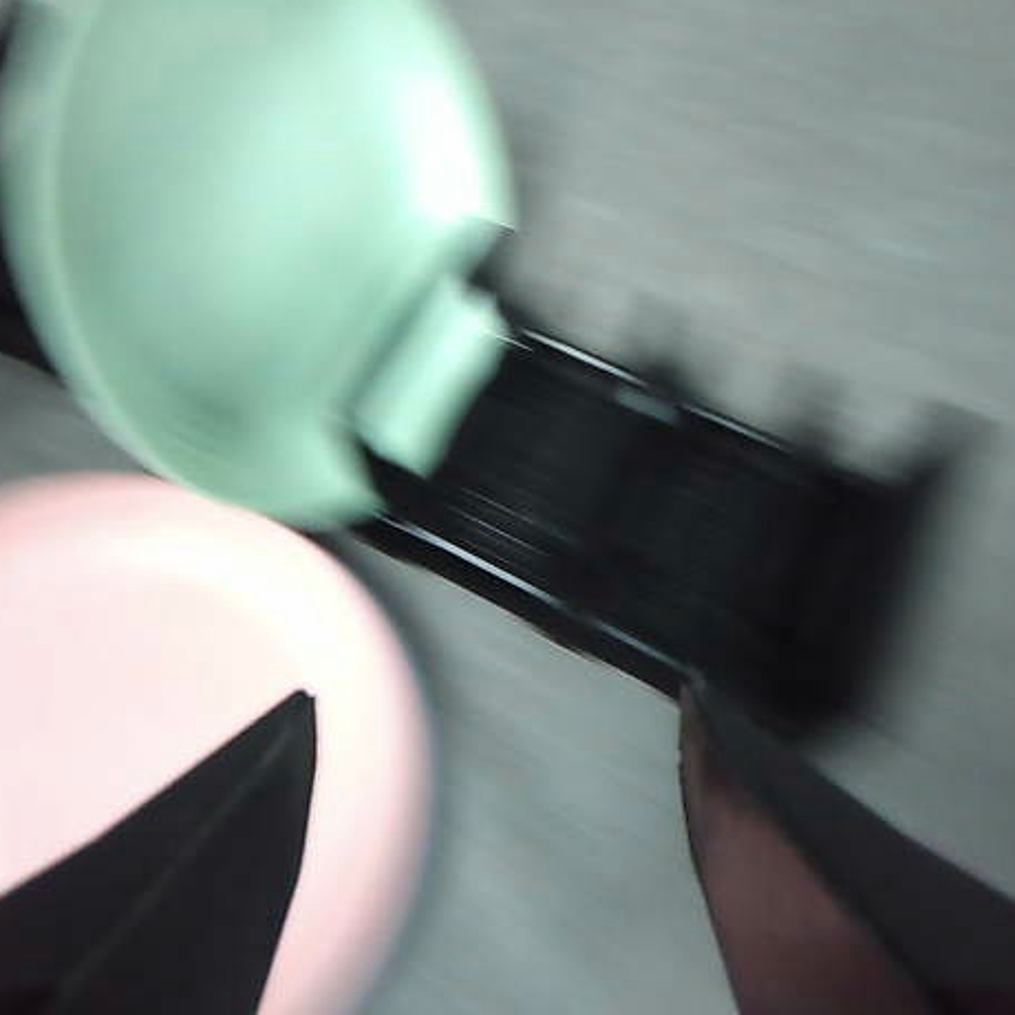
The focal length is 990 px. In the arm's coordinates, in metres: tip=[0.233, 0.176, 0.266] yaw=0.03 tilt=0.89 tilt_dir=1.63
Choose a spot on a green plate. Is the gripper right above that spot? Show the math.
Green plate: pixel (254, 188)
Going straight down, the gripper lands at: (519, 931)
Error right in the picture ≈ -0.091 m
Error up in the picture ≈ 0.226 m
Picture right, in the arm's axes = (cos(yaw), sin(yaw)) = (cos(0.03), sin(0.03)) = (1.000, 0.030)
Picture up, in the arm's axes = (-sin(yaw), cos(yaw)) = (-0.030, 1.000)
Move = error right × picture right + error up × picture up = -0.091 × (1.000, 0.030) + 0.226 × (-0.030, 1.000) = (-0.098, 0.223) m
Goal = tip + move = (0.233, 0.176) + (-0.098, 0.223) = (0.135, 0.399) m
Length of the move = √((-0.098)² + 0.223²) = 0.244 m
Lined up (within 0.02 m)? 0.244 ≥ 0.02, so no
